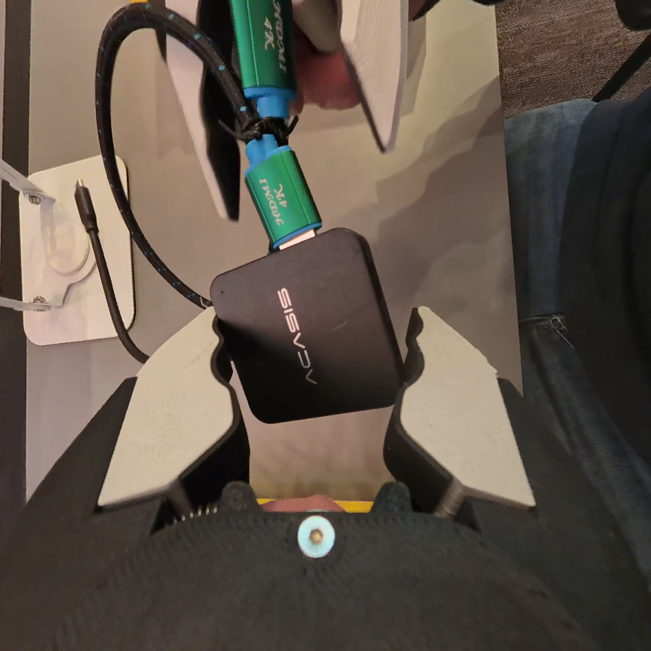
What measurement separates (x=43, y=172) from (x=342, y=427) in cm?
49.5

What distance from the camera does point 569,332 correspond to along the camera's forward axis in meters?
0.27

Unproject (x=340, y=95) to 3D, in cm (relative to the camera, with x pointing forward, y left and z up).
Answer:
(12.9, -0.6, 9.8)

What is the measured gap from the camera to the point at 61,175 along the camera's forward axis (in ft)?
1.23

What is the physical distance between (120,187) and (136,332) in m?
0.22

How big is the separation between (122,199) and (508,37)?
1321 millimetres

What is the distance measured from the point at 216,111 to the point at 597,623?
16.0 cm

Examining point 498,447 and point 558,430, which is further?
point 558,430

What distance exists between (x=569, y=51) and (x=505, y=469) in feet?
4.52

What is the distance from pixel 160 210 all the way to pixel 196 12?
28.9cm

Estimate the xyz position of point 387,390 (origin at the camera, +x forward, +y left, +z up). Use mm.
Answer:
(99, -20, -22)

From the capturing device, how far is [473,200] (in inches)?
11.20

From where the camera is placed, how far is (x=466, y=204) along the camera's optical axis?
0.29 m

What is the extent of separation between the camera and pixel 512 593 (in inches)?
1.69

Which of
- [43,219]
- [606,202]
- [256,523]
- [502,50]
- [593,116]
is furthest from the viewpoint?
[502,50]

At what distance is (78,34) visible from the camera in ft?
1.27

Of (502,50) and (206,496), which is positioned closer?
(206,496)

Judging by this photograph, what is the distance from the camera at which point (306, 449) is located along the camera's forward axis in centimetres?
30.1

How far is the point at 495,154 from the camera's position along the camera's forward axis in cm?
28.3

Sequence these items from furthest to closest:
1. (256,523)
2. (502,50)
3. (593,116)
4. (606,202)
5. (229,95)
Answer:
(502,50) > (593,116) > (606,202) > (229,95) > (256,523)

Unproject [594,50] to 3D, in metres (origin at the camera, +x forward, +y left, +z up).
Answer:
(0.903, -0.781, 0.797)

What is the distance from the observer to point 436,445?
0.221ft

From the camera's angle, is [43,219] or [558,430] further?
[43,219]
